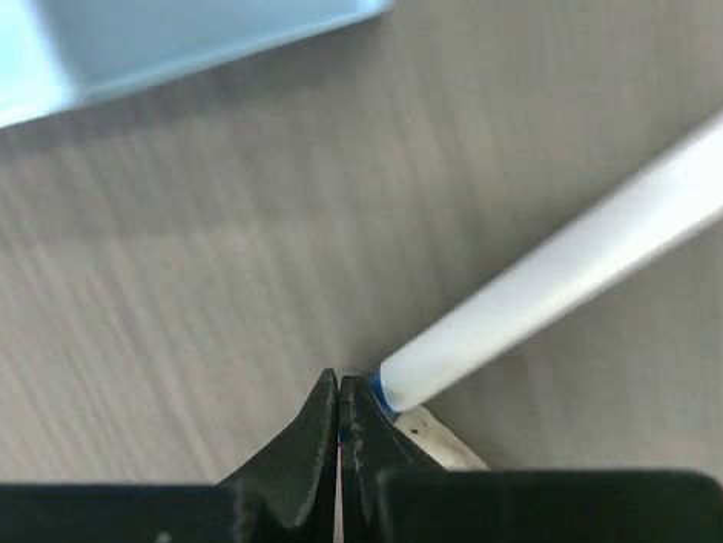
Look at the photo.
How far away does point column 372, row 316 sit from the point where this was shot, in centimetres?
~14.4 cm
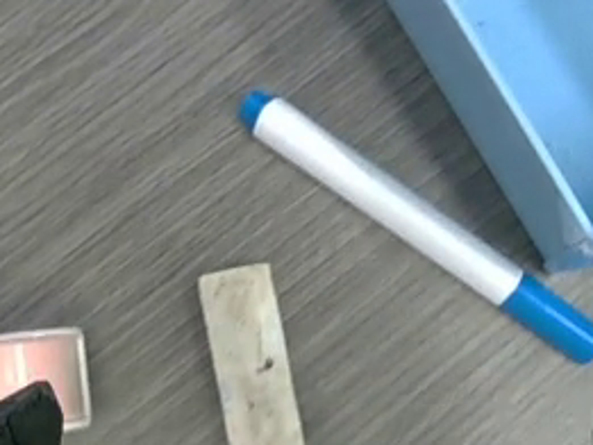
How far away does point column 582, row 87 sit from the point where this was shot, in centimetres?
~25.7 cm
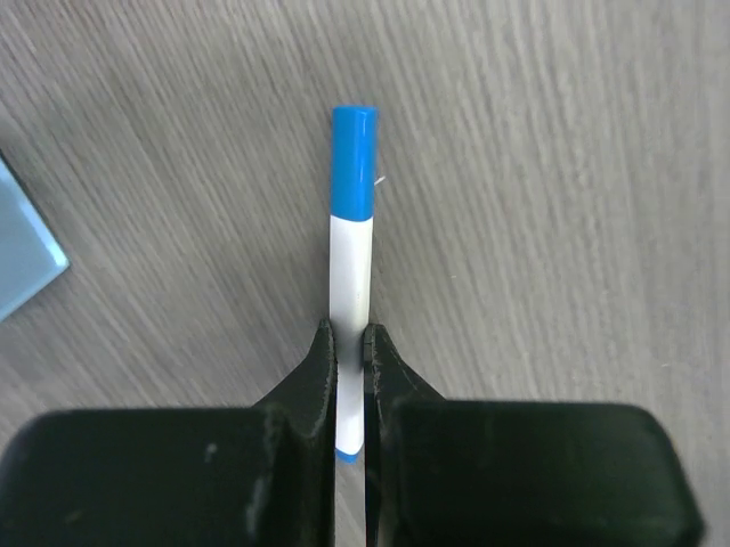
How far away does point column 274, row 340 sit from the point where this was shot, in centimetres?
~15.6 cm
